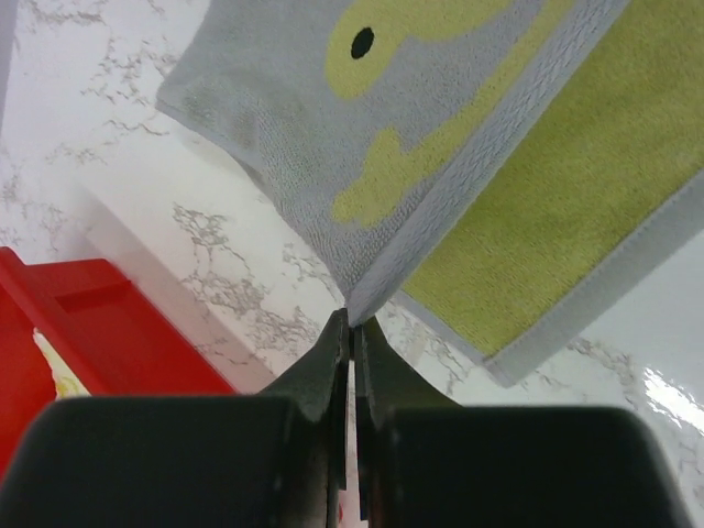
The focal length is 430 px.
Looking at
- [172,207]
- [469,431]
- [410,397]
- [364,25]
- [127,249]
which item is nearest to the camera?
[469,431]

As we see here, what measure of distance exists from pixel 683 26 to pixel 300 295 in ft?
0.67

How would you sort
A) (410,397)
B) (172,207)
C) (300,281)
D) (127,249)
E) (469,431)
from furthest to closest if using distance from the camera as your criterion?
(127,249), (172,207), (300,281), (410,397), (469,431)

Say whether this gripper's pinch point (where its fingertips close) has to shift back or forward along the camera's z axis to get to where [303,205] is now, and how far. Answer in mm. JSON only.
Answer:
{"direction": "forward", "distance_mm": 27}

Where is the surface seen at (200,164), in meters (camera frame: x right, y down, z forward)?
(-0.100, -0.064, 0.272)

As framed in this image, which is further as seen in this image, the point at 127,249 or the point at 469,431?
the point at 127,249

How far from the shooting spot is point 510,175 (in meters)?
0.18

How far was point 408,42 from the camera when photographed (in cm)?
17.4

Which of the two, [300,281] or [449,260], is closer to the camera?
[449,260]

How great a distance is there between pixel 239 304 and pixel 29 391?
23.2 centimetres

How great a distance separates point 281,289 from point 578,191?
16.6 cm

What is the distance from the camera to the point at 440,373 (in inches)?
8.61

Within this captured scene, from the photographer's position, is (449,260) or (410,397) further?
(449,260)

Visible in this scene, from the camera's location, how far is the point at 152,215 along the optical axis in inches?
11.94

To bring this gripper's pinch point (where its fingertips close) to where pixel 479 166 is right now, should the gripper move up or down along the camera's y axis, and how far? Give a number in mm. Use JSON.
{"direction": "up", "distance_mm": 46}

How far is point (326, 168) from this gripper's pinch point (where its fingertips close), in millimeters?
65

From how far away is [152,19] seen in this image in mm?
270

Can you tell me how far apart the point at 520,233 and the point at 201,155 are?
19.7cm

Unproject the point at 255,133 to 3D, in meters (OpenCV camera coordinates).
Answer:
(-0.049, -0.063, 0.206)

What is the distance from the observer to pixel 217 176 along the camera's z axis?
0.877 feet

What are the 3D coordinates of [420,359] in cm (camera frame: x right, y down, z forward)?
(3.2, 4.8, 22.3)

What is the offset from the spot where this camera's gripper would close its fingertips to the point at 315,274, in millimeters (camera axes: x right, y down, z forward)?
(-23, -14, 96)

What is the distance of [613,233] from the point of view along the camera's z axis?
6.73 inches

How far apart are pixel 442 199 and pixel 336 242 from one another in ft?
0.15

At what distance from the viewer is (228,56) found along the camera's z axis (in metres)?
0.23

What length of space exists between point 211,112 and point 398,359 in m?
0.18

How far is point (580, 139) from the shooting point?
0.17 m
